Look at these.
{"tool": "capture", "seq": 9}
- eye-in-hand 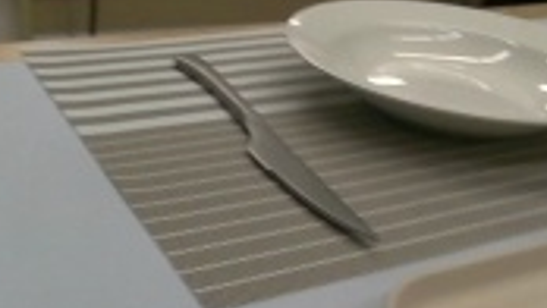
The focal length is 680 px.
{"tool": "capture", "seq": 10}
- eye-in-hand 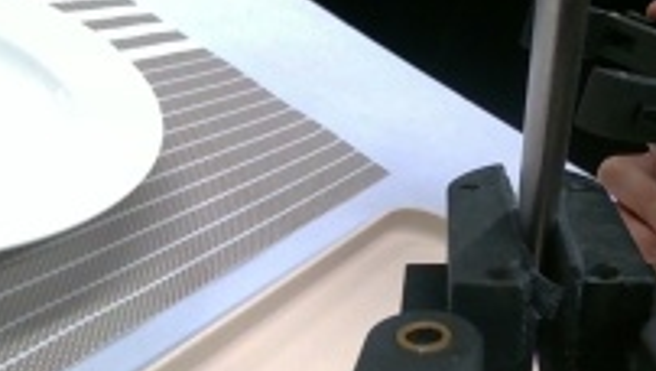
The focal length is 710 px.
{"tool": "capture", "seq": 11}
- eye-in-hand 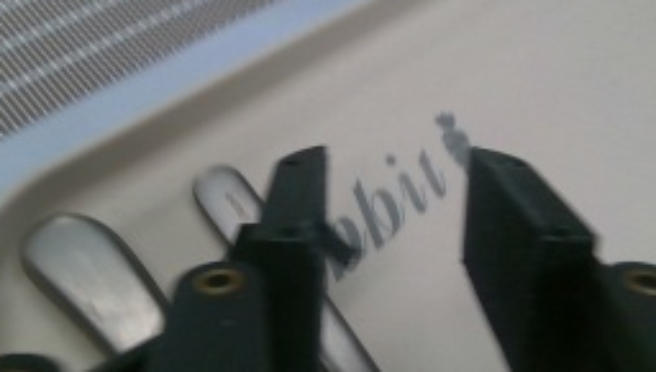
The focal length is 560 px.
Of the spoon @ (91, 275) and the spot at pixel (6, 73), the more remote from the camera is the spot at pixel (6, 73).
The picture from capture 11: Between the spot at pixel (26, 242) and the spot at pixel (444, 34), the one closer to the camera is the spot at pixel (26, 242).
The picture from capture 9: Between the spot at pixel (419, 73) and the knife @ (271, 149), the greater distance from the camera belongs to the spot at pixel (419, 73).
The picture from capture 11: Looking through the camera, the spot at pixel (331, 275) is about 0.131 m away.
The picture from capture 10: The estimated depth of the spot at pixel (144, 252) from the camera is 0.307 m.
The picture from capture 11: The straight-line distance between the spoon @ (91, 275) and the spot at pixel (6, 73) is 0.066 m.
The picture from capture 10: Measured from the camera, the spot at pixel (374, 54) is 0.593 m away.
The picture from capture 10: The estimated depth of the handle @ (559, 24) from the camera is 0.075 m.
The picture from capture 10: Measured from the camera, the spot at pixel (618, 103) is 0.256 m away.
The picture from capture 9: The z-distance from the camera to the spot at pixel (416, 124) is 0.389 m.
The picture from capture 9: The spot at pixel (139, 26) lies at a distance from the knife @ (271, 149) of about 1.413 m.
